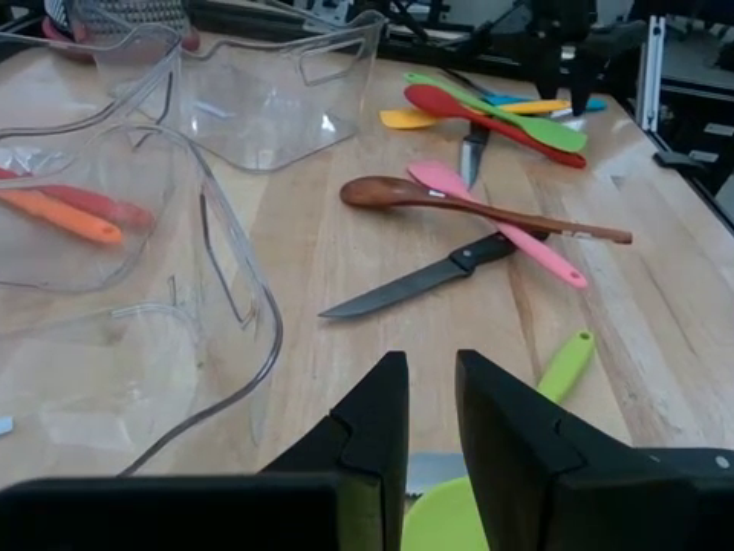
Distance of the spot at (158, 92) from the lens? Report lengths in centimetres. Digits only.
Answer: 31.1
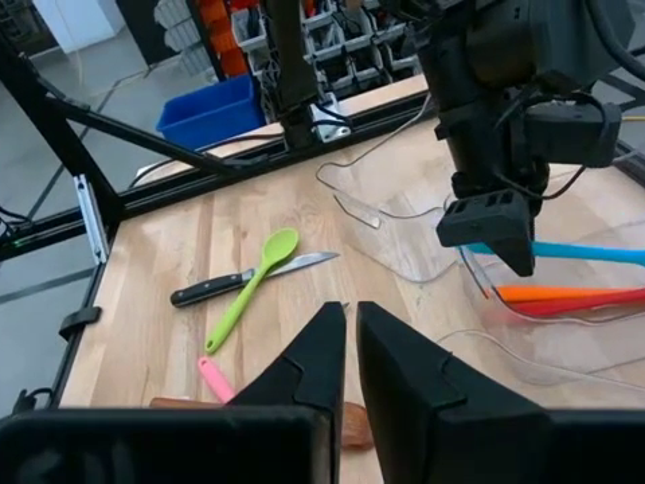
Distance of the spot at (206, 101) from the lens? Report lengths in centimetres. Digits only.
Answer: 259.7
